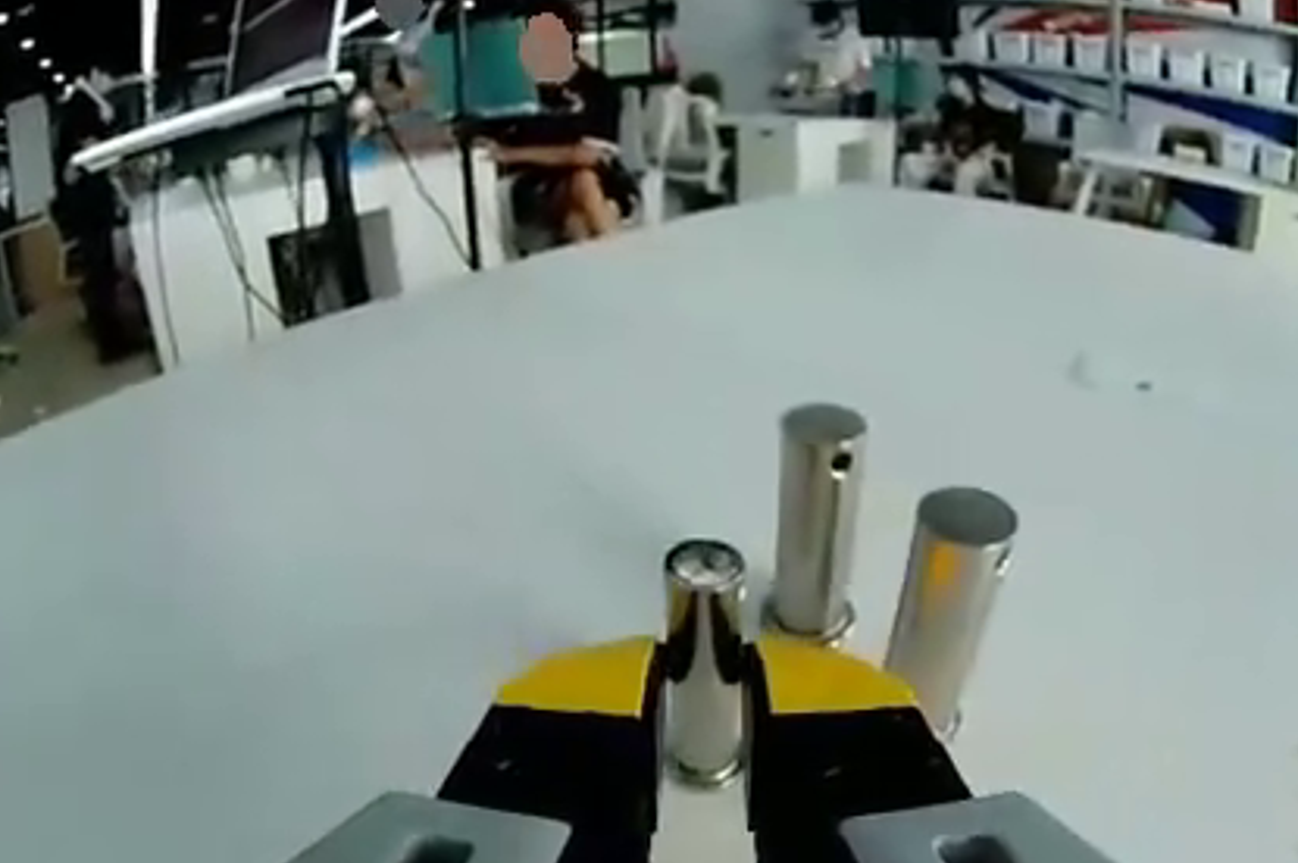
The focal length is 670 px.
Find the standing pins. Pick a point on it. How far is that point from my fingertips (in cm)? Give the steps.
Where the fingertips would meet: pixel (689, 653), depth ≈ 12.5 cm
Standing pins: pixel (811, 517), depth ≈ 14.4 cm
Ahead = object depth − fingertip depth = 14.4 − 12.5 = 1.9 cm
Right of the fingertips ≈ 2.8 cm
Down from the fingertips ≈ -2.4 cm
Straight-line distance = √(ahead² + right² + down²) = √(1.9² + 2.8² + (-2.4)²) = 4.1 cm
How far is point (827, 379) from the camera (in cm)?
31.7
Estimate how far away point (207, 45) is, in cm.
338.4
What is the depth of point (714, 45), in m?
5.388
